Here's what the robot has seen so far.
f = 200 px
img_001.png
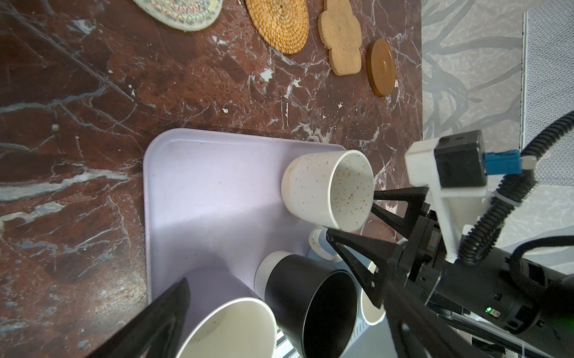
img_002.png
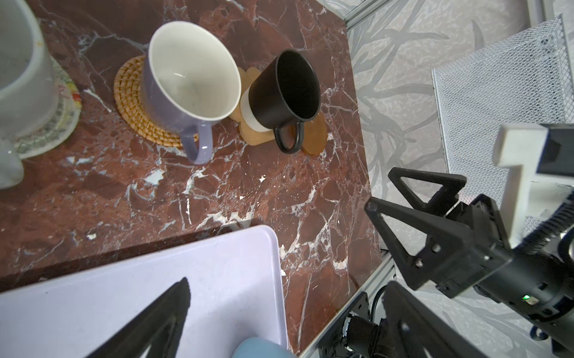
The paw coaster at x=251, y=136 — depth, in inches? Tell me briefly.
Its depth is about 13.2 inches.
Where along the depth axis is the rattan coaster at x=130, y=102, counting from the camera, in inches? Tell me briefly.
9.0 inches from the camera.
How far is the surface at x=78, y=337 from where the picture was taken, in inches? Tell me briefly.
Looks like 7.3 inches.
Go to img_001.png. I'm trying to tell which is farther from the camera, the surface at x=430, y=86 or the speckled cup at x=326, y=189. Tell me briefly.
The more distant is the surface at x=430, y=86.
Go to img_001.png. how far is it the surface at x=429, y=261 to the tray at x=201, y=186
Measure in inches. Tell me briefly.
I get 8.7 inches.
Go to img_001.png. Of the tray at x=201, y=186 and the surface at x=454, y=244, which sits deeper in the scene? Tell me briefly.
Looks like the tray at x=201, y=186.
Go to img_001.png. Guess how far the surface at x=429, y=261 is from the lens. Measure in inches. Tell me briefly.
Depth: 6.5 inches.
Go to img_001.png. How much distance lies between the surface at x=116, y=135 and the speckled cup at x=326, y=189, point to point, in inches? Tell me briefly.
Best guess: 7.8 inches.
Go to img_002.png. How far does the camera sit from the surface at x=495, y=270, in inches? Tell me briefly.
6.0 inches, roughly.
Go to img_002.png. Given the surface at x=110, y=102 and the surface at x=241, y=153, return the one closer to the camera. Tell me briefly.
The surface at x=110, y=102 is closer to the camera.
